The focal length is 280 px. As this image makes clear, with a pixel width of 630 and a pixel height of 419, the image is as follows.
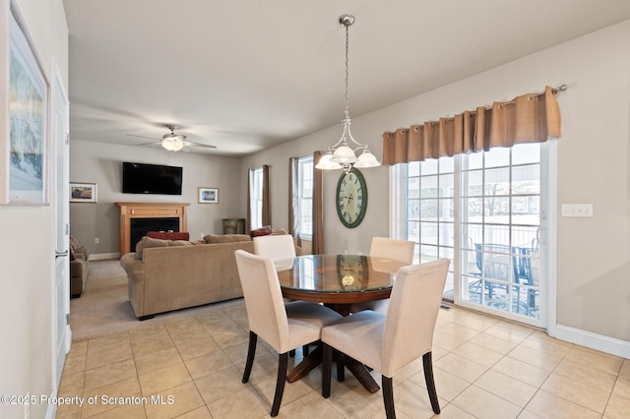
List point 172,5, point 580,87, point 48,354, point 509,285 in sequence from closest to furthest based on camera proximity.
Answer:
1. point 48,354
2. point 172,5
3. point 580,87
4. point 509,285

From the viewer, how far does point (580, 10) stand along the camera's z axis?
2141 millimetres

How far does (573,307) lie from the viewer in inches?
99.5

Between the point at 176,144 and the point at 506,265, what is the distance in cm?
498

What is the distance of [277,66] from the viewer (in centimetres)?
298

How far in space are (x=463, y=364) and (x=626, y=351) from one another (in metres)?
1.33

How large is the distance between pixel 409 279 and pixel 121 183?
7.33 meters

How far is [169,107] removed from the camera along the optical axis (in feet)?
13.7

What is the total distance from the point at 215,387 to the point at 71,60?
3.43 m

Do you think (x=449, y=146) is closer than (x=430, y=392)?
No

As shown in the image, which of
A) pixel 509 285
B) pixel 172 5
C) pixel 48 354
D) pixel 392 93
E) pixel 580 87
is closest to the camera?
pixel 48 354

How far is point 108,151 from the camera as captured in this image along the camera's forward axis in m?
6.52

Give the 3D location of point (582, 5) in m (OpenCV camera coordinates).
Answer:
(1.96, -1.50, 2.09)

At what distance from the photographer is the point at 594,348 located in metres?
2.39

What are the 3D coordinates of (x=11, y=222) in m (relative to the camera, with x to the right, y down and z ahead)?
(-1.05, 0.05, 0.98)

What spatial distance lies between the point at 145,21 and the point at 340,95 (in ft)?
7.31

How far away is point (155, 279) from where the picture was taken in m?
3.05

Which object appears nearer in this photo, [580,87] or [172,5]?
[172,5]

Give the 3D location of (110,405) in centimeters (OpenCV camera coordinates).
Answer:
(-125, 120, 174)

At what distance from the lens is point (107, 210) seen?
654 cm

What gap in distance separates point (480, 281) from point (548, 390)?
4.84ft

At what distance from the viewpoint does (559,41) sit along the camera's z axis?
2.55 meters
